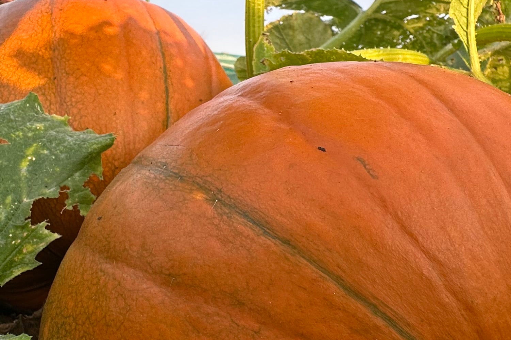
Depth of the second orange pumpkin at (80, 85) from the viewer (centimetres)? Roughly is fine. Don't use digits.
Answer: sixty-one centimetres
